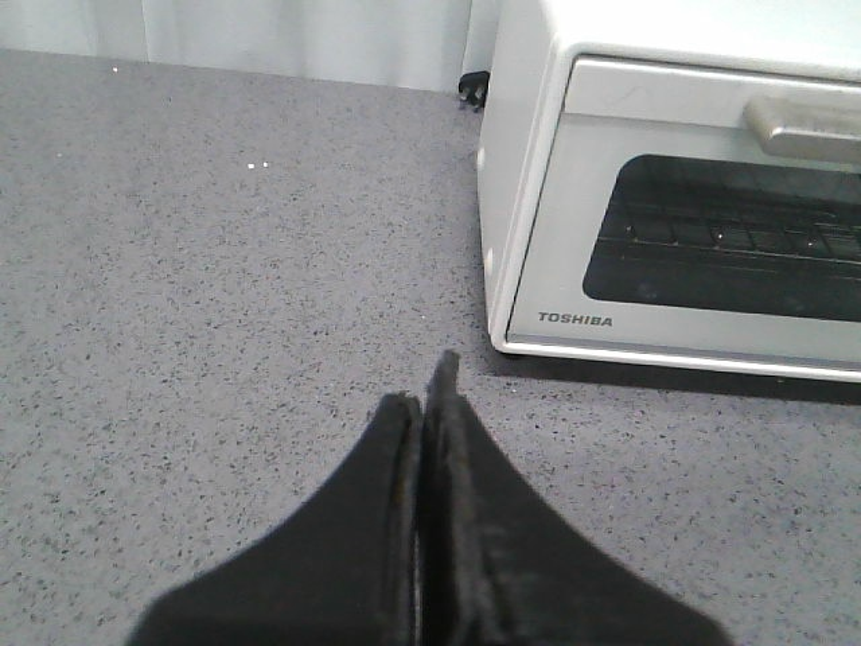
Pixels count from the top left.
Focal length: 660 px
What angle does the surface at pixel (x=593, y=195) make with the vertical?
~3°
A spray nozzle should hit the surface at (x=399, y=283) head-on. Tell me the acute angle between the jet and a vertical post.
~0°
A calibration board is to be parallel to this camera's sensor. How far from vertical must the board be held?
~43°
